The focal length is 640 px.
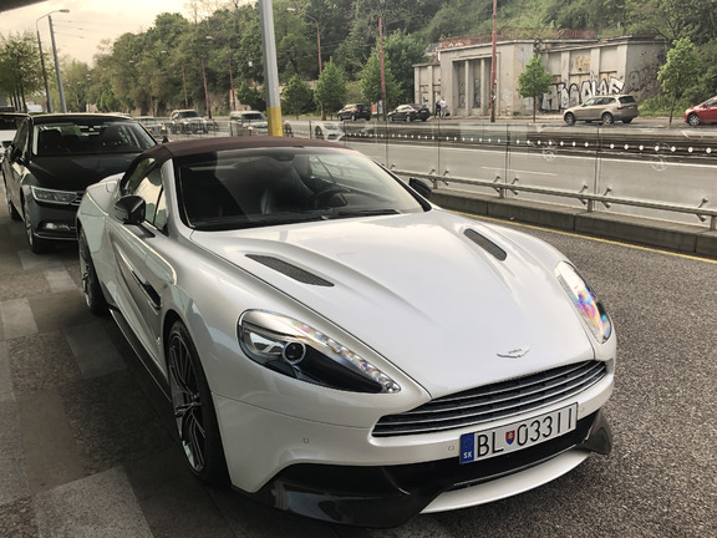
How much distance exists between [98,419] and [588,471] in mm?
2602

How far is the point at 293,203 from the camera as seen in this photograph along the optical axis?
12.3 feet

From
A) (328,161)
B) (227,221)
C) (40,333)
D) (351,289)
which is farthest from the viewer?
(40,333)

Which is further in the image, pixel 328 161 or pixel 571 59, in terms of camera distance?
pixel 571 59

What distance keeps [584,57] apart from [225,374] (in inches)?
2360

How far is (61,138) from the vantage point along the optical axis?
855 centimetres

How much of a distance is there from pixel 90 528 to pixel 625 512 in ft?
7.18

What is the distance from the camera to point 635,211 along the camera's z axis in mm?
8791

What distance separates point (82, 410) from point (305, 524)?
1.81m

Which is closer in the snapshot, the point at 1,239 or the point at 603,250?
the point at 603,250

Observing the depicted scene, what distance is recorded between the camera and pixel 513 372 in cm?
228

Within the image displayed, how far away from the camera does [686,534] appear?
249cm

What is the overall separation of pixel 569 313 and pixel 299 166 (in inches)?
79.2

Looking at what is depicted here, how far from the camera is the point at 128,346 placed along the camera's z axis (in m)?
4.71

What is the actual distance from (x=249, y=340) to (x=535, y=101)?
55.3 metres

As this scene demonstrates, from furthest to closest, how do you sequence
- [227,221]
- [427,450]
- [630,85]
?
1. [630,85]
2. [227,221]
3. [427,450]

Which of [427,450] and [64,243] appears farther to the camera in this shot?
[64,243]

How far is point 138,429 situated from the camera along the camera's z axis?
3479mm

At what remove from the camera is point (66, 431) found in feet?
11.4

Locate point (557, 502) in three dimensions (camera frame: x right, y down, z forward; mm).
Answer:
(834, 980, 2685)

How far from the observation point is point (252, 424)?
2324 mm

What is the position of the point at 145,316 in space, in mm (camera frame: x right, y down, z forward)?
(-1163, 261, 3504)

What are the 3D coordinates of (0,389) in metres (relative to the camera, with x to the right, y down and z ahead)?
(-2.26, 0.76, 4.07)
